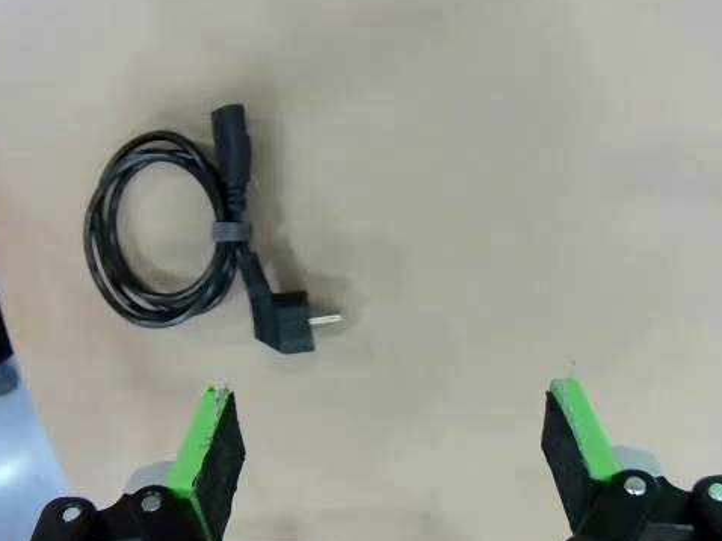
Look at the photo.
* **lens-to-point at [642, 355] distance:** 0.305 m
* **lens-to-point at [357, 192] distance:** 0.321 m
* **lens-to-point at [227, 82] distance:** 0.322 m
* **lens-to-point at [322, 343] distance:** 0.347 m
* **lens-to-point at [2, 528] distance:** 1.871 m
